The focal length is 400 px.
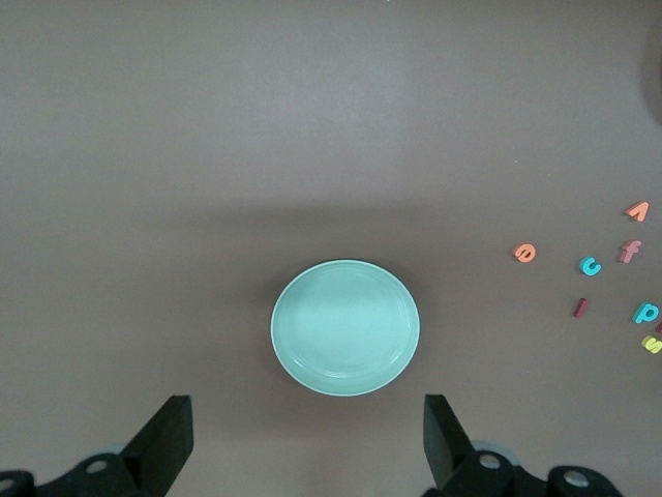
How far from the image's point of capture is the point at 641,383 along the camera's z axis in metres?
0.59

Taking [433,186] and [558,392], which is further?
[558,392]

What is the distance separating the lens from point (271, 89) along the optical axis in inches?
18.75

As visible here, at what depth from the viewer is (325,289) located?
537mm

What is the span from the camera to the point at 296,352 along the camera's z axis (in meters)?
0.55

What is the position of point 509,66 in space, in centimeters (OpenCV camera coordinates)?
(21.0, -22.3, 47.6)

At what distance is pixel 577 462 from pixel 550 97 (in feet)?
1.81

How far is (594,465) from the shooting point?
24.78 inches

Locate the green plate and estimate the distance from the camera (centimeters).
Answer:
(347, 327), 55.2 centimeters

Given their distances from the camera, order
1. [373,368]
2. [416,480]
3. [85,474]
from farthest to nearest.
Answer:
[416,480] → [373,368] → [85,474]

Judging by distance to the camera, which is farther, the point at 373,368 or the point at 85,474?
the point at 373,368

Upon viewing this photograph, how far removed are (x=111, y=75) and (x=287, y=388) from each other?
0.46 metres

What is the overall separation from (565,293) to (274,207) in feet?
1.36

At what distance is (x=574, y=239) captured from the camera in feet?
1.75

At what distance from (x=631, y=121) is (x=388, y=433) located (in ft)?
1.75

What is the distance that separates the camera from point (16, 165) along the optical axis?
490 millimetres

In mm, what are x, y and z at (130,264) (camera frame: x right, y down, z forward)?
(-268, 15, 526)

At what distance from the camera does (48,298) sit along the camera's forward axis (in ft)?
1.76
